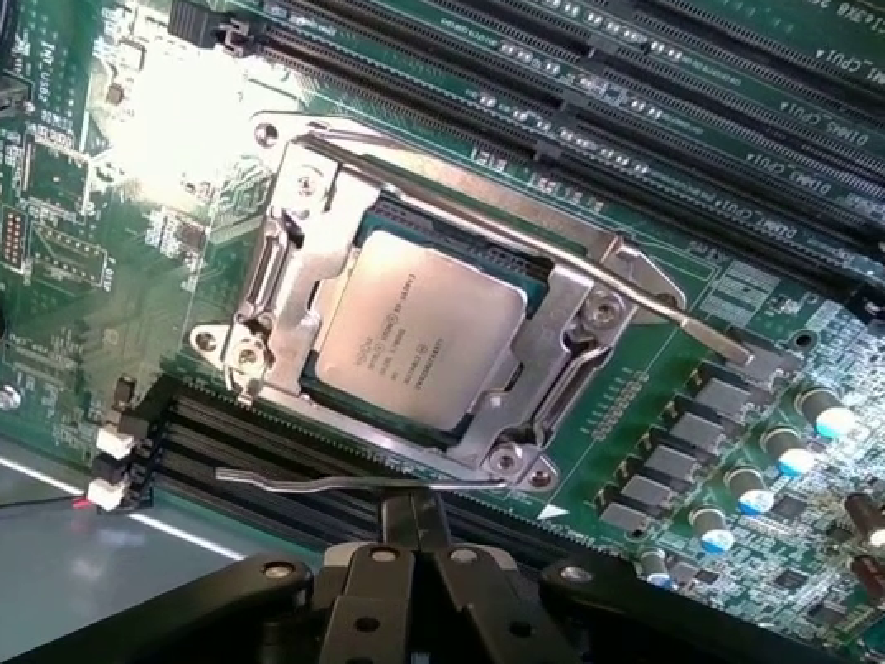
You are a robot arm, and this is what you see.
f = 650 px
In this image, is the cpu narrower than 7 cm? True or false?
true
